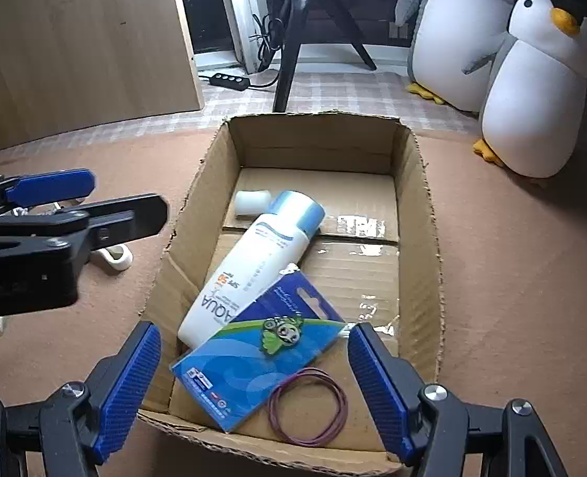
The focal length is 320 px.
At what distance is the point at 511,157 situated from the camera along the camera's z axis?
0.941 feet

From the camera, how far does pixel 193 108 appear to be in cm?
41.4

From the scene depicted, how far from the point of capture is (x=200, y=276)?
0.817 feet

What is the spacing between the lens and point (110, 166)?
0.366m

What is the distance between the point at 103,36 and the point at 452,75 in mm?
473

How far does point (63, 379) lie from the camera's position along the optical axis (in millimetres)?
212

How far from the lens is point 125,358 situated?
0.085m

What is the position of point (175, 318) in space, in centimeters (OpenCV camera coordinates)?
(-8.2, 5.7, 21.1)

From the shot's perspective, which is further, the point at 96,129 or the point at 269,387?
the point at 96,129

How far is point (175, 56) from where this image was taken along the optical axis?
35.7 centimetres

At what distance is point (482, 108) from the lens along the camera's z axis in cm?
30.4

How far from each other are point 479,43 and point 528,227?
200 millimetres

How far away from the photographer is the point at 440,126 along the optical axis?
360 millimetres

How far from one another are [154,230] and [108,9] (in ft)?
1.290

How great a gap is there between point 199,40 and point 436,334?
0.571 m

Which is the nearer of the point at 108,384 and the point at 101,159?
the point at 108,384

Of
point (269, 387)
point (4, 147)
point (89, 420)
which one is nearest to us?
point (89, 420)

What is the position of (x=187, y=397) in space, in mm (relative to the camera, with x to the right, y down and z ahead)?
(-73, 115, 203)

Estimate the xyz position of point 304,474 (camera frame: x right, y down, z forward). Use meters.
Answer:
(0.012, 0.156, 0.173)

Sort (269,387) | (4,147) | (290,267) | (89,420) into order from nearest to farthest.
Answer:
(89,420)
(269,387)
(290,267)
(4,147)

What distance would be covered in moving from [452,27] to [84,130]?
572 millimetres

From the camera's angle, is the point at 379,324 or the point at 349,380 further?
the point at 379,324

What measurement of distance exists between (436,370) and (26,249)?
183mm
